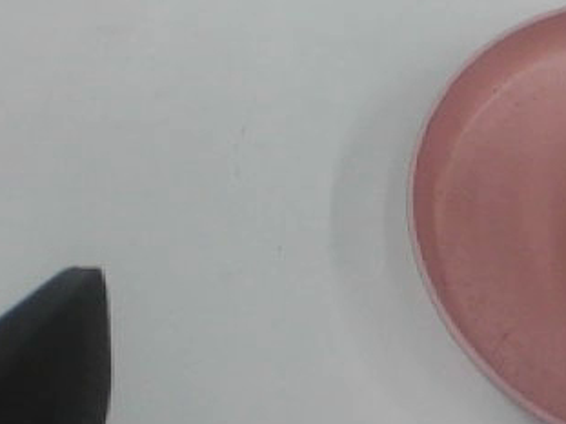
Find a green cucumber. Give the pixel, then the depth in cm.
Green cucumber not visible.

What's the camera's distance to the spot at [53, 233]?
41.6 cm.

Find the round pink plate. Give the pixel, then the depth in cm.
[519, 202], 38.7 cm

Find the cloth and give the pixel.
Not visible.

